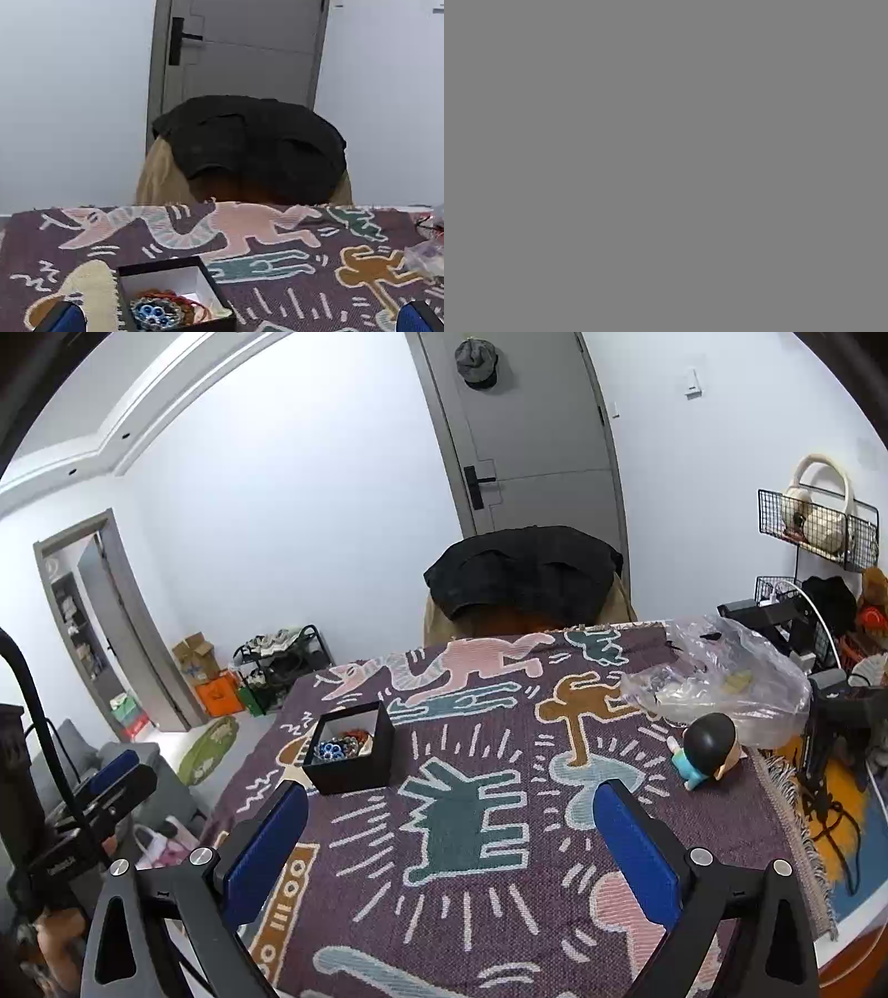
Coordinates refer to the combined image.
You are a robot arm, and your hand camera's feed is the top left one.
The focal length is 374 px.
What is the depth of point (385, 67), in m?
1.409
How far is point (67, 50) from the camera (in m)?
1.516
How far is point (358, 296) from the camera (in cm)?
50.2
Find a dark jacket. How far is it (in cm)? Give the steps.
Position in the image: (253, 143)
Edge pixels: (156, 121), (345, 168)
Size in the image = sqrt((345 - 156)**2 + (168 - 121)**2) = 195 px
Physical size ~ 48.7 cm
Distance from the camera = focal length * physical size / size in the image = 374 * 48.7 / 195 = 93.4 cm
